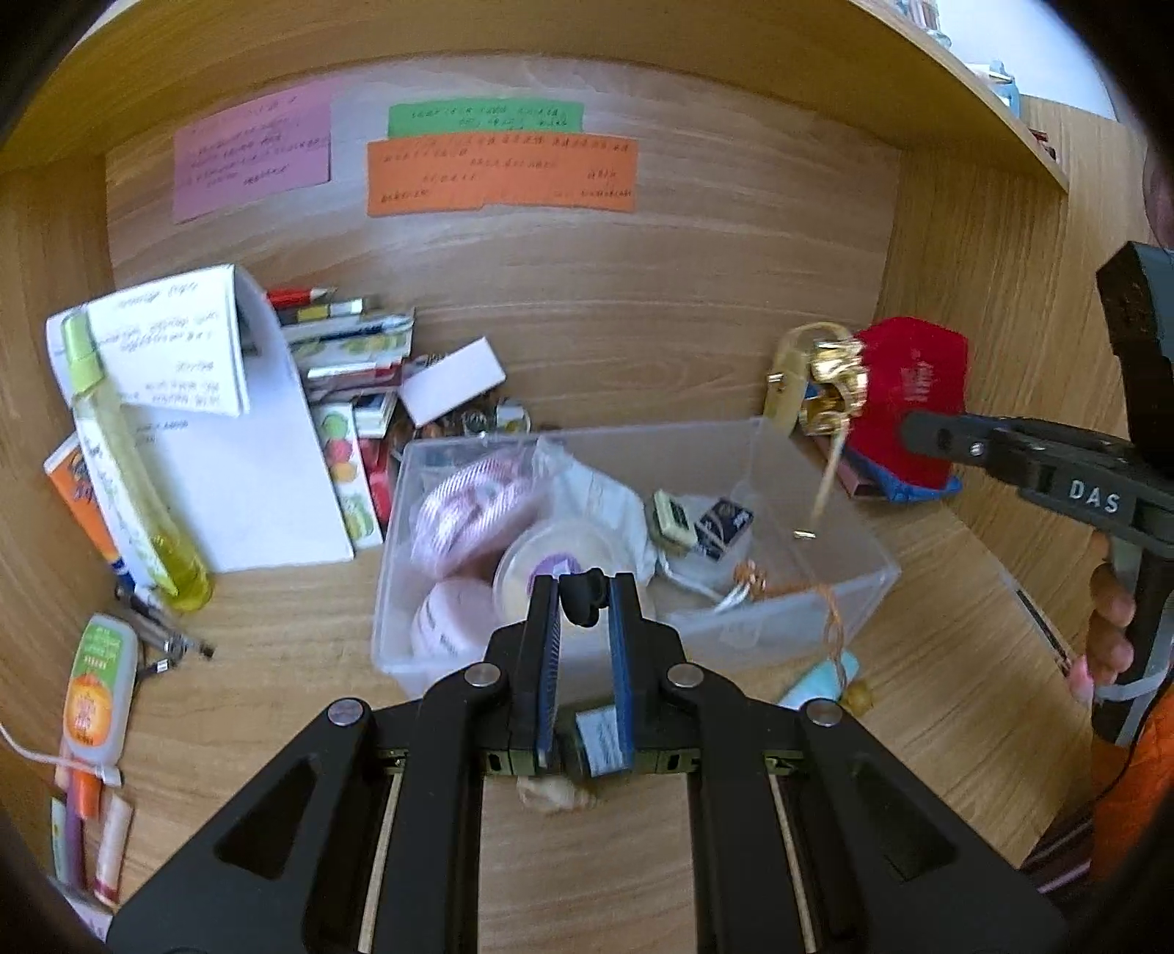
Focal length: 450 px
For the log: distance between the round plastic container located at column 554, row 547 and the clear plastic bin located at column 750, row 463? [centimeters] 19.7 centimeters.
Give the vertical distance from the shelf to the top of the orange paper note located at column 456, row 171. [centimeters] 26.1 centimeters.
